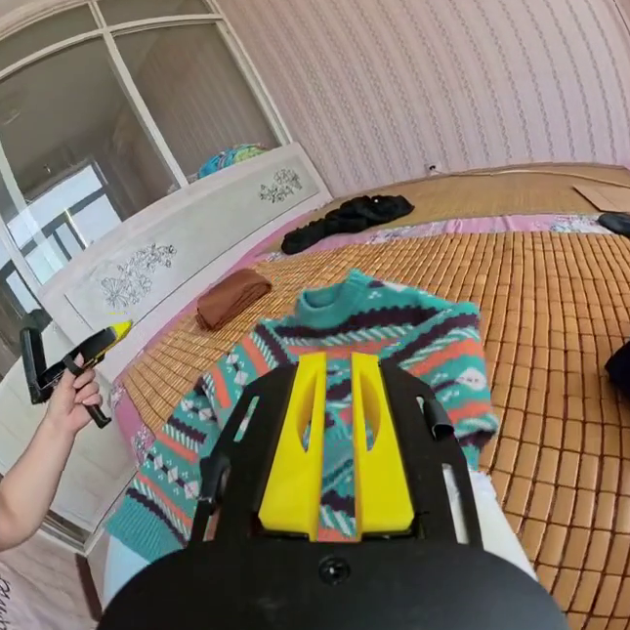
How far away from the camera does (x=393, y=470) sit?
6.3 centimetres

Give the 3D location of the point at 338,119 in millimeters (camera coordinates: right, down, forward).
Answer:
(134, -1345, 1646)

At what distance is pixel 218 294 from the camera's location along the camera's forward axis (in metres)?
0.95

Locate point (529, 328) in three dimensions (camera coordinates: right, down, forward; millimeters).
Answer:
(319, 10, 333)

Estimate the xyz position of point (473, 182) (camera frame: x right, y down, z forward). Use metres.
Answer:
(0.747, -0.674, 1.133)

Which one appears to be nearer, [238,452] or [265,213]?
[238,452]

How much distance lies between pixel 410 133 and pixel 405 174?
28.0 centimetres

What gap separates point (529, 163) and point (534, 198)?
0.77 m

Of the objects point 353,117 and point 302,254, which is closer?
point 302,254

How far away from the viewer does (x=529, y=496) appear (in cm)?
17.0

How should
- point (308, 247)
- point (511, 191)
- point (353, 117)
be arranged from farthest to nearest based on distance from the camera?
point (353, 117) → point (308, 247) → point (511, 191)

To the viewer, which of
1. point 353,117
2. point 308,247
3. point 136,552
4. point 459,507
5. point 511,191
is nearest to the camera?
point 459,507

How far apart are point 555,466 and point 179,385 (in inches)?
30.55

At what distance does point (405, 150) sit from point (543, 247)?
141.0 cm

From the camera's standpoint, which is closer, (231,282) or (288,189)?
(231,282)

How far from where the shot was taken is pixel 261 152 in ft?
5.79

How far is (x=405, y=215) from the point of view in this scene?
3.412 ft

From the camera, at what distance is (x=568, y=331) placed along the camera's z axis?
0.964 feet

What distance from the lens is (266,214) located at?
1.67 meters

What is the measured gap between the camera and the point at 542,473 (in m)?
0.18

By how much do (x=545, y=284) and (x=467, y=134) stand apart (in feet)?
4.66

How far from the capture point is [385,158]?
1677 millimetres

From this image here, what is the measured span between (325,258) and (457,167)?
3.933 feet
